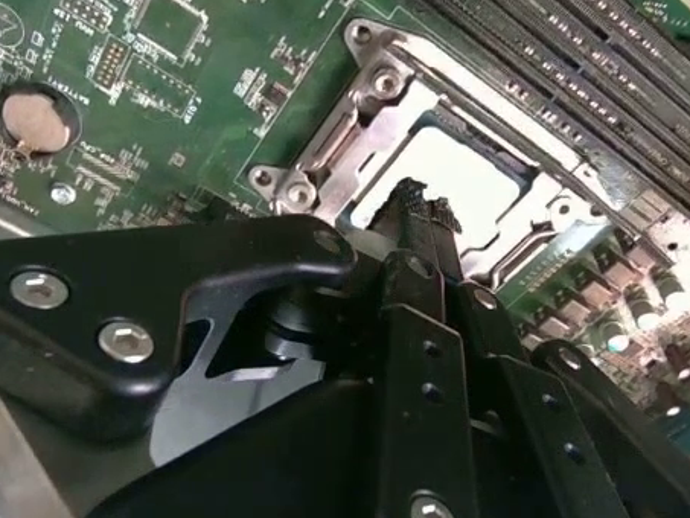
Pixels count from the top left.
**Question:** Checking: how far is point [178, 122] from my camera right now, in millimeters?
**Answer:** Maybe 188 millimeters.

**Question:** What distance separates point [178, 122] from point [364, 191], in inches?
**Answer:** They're about 2.4 inches apart.

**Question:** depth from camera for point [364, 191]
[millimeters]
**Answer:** It's 189 millimeters away.

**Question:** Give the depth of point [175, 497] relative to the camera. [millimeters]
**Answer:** 61 millimeters.

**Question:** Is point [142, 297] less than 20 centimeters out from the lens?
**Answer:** Yes.

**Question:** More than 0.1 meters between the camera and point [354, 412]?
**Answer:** No.

